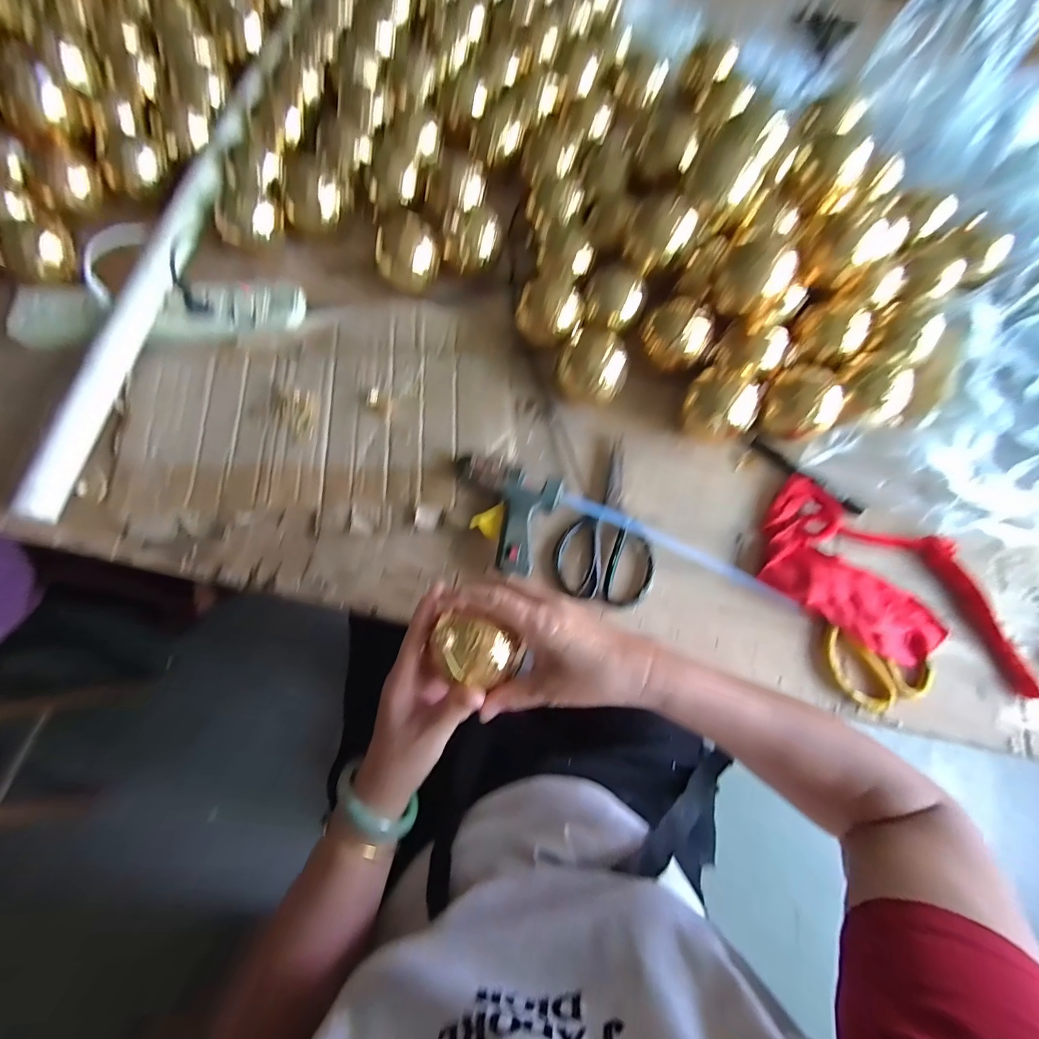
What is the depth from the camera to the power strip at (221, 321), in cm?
50.8
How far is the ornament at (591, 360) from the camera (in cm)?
48.2
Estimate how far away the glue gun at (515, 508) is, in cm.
44.4
